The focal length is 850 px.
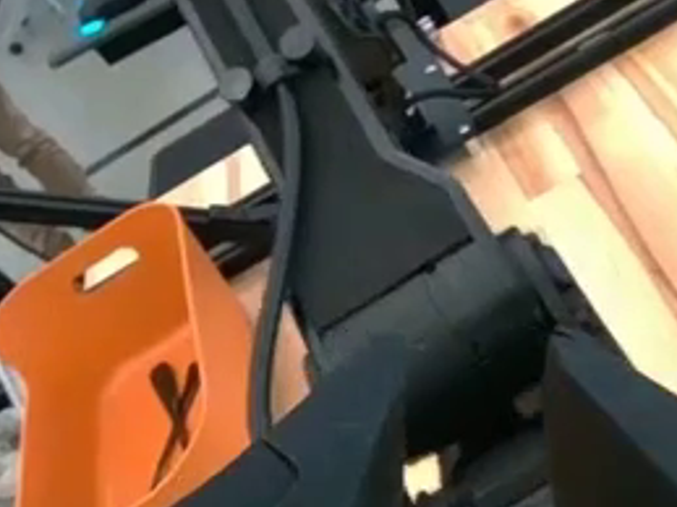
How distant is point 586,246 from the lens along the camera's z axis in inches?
22.65

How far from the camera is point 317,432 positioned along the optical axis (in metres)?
0.08

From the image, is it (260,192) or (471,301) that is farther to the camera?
(260,192)

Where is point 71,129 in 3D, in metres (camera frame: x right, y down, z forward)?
(-1.036, -0.489, 3.383)

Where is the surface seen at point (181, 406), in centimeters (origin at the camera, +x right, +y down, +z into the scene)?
(-12.2, 12.0, 68.5)

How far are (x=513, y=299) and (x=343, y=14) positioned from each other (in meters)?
0.13

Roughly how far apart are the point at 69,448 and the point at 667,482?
0.66 metres

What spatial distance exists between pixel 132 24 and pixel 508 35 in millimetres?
576

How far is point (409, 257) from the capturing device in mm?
246

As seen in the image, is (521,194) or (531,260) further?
(521,194)

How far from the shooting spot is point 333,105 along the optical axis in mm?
271

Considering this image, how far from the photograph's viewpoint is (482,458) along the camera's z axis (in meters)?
0.24

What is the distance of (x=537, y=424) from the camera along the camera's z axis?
9.61 inches

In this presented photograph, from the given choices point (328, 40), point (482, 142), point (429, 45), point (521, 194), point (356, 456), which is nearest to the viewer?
point (356, 456)

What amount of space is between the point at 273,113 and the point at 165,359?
0.49 m

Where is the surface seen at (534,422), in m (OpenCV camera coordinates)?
(0.057, 0.049, 0.245)

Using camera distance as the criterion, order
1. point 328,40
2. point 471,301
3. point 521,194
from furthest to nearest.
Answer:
point 521,194 > point 328,40 > point 471,301

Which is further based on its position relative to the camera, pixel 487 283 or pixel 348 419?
pixel 487 283

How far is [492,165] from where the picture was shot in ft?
2.23

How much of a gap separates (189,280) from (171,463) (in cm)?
15.8

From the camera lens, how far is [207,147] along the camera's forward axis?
270.2 cm

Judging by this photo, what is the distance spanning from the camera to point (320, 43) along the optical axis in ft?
0.91

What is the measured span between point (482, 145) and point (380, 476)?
0.64 meters
